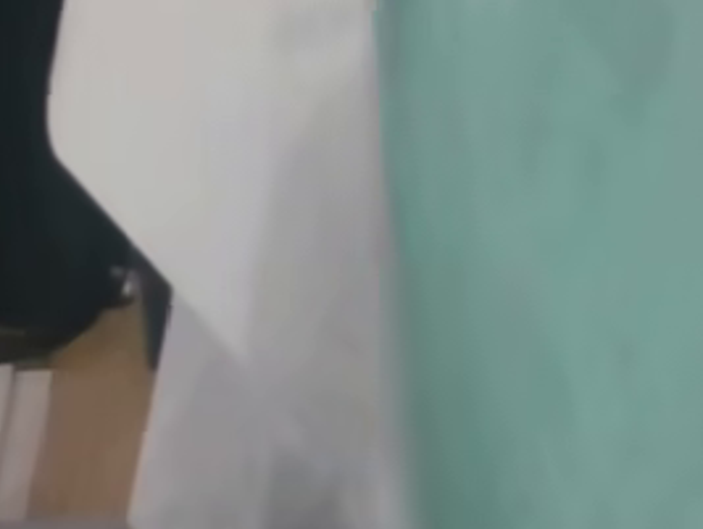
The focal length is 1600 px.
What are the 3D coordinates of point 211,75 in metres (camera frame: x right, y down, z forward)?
(-0.058, -0.078, 0.660)

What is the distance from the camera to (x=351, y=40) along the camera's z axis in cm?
56.3

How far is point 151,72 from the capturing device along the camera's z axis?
2.340 feet

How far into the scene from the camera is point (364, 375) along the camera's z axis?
555mm

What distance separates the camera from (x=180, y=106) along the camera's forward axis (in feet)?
2.257

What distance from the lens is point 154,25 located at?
2.332 feet

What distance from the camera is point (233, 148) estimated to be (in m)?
0.643

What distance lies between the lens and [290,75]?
1.973 ft

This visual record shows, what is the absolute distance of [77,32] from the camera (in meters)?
0.790

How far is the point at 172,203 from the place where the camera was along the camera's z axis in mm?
693
